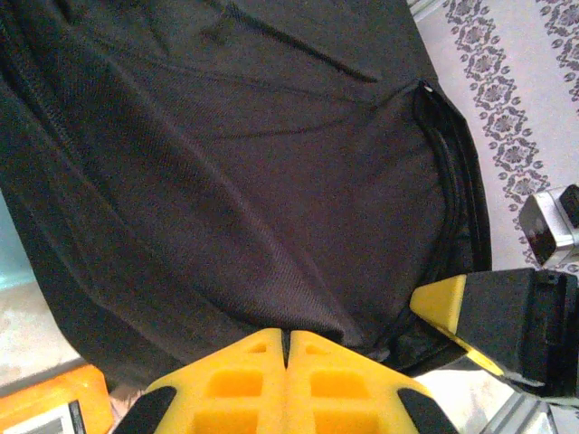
Pick the nearer of the surface at 514,209 and the surface at 568,212.
surface at 568,212
Check if the surface at 80,407 is closer to camera than the surface at 397,331.
yes
In this picture, how far from the camera is the surface at 488,102 (meters)?
0.649
Determine whether the surface at 145,400 or the surface at 487,33 is closer to the camera.
surface at 145,400
Distance between the surface at 80,407 and the surface at 397,331 please
Answer in meters.
0.193
